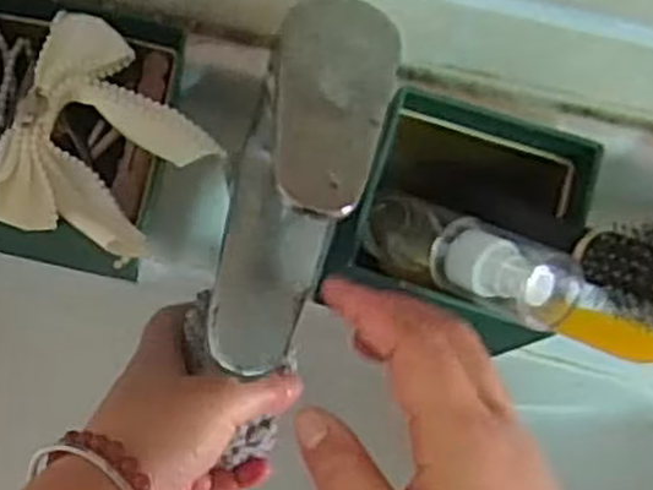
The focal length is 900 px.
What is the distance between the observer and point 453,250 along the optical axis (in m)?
0.403

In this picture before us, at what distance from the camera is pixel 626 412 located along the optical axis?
1.624 feet

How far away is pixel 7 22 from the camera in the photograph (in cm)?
40.6

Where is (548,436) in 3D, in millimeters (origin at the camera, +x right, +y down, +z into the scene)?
(107, 100, 514)

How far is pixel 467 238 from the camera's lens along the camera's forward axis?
40.3cm

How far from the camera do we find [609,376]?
1.646 ft

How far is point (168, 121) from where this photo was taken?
1.262 ft

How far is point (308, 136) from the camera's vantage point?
0.292 metres

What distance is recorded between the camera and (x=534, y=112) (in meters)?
0.476

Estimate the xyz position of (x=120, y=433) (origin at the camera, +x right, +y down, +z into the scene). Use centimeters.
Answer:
(-8.6, 7.8, 36.4)

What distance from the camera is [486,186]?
0.445 metres
